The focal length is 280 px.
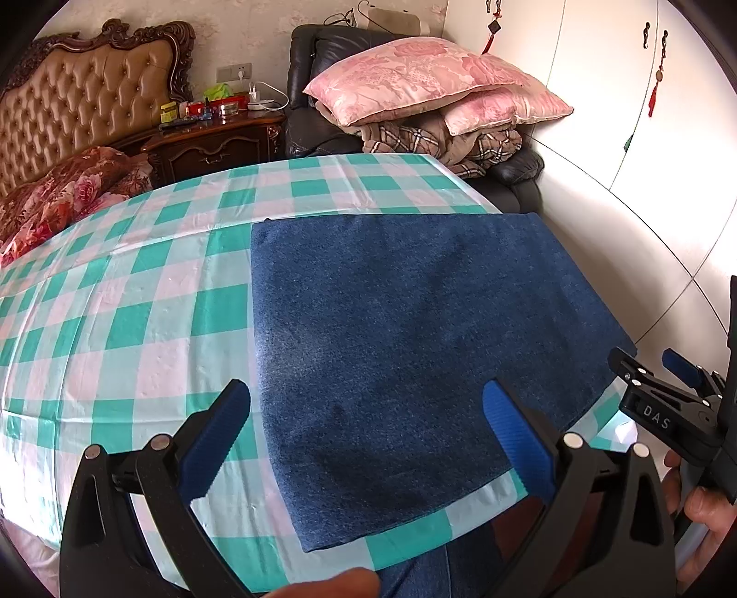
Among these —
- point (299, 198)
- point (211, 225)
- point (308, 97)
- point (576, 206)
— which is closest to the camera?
point (211, 225)

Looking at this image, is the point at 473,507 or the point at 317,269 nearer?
the point at 473,507

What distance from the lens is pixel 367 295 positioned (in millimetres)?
222

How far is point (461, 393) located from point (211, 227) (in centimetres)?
34.4

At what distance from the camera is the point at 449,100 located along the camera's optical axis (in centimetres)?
61.5

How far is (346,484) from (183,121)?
1.343 m

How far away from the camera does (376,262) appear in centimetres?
24.1

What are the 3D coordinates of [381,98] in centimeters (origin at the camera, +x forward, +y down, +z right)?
(57.0, -50.5, 3.5)

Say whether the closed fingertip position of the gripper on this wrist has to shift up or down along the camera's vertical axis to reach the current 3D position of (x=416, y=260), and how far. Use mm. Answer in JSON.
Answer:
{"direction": "up", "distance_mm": 72}

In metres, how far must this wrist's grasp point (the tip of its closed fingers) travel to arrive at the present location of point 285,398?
0.072

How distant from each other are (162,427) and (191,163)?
1045 mm

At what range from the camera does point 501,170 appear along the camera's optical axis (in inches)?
32.20

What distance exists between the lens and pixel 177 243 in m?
0.300

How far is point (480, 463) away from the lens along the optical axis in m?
0.136

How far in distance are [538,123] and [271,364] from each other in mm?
1181

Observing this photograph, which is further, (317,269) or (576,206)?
(576,206)

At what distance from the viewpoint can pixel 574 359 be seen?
0.191m

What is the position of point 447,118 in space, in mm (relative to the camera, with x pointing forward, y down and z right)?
(691, -549, 240)

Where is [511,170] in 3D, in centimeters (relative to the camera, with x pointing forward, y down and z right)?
(80.7, -45.3, 49.5)

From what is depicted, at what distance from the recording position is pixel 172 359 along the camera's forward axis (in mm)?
200

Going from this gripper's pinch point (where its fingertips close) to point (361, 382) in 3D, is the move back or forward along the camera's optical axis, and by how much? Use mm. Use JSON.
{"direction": "forward", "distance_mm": 47}

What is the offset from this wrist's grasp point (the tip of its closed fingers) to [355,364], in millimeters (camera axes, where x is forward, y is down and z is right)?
(57, 6, -8)

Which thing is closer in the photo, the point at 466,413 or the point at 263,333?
the point at 466,413

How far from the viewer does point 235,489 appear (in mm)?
144

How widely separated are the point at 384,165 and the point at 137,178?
0.989 m

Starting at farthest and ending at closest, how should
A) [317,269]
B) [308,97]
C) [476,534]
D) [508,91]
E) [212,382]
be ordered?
1. [308,97]
2. [508,91]
3. [317,269]
4. [212,382]
5. [476,534]

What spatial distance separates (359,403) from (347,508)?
67mm
